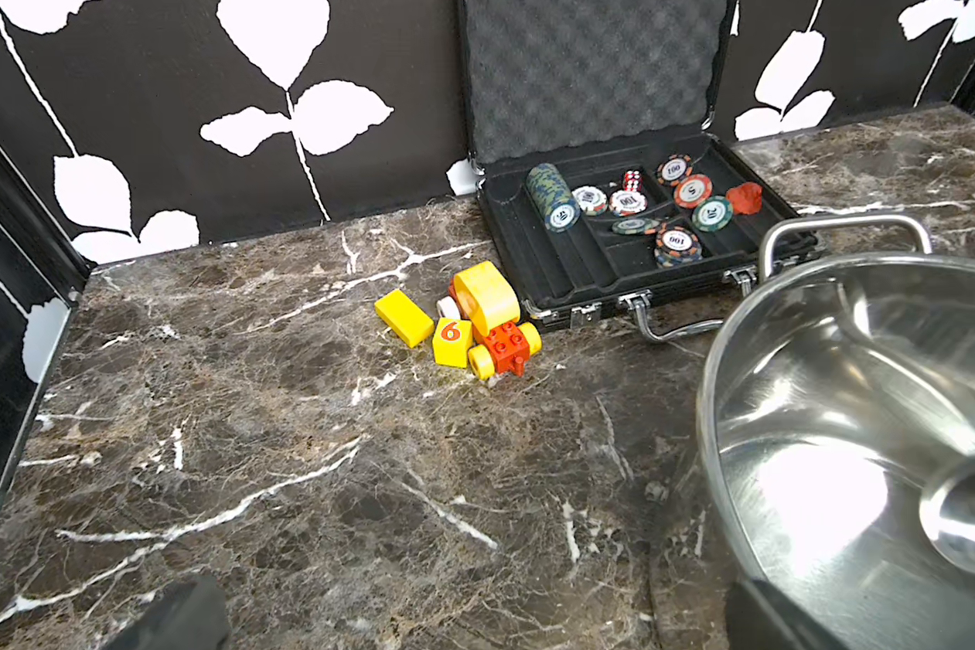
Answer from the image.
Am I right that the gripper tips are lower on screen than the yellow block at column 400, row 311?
Yes
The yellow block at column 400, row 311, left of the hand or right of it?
Left
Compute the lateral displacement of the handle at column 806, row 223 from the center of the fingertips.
Right 0.195 m
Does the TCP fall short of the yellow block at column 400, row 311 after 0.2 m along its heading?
Yes
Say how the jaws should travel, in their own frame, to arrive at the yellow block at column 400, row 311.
Left 0.068 m, then down 0.137 m, then forward 0.378 m
